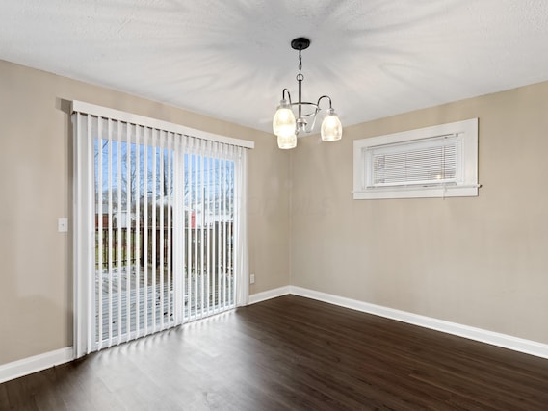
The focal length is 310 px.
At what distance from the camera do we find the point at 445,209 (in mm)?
3437

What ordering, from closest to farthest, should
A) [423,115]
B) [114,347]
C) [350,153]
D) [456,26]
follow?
[456,26], [114,347], [423,115], [350,153]

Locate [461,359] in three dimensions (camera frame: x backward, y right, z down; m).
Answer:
(-2.76, 1.67, 1.37)

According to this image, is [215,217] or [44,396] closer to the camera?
[44,396]

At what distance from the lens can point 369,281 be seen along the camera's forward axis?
4061 millimetres

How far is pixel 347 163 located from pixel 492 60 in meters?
2.05

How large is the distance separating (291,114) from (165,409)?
213 cm

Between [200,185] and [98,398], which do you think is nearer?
[98,398]

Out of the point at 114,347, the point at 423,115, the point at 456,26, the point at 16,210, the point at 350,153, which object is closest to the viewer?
the point at 456,26

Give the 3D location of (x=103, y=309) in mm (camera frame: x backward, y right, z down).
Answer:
(-2948, -1637, 998)

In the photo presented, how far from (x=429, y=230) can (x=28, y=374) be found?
4.06m

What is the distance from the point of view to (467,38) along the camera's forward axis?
2140mm

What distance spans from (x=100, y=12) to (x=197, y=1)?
63cm

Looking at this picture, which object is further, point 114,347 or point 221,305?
point 221,305

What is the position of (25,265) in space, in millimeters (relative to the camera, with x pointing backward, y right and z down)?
(-2509, -2035, 489)

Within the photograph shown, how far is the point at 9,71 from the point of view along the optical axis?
2454 millimetres

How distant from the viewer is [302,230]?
190 inches

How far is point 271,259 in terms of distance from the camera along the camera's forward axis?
15.4 feet

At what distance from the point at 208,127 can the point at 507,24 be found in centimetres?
300

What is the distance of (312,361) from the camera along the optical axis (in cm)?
270

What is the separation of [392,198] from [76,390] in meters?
3.64

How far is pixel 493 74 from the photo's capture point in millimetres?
2703

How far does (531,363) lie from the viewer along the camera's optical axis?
2696 mm
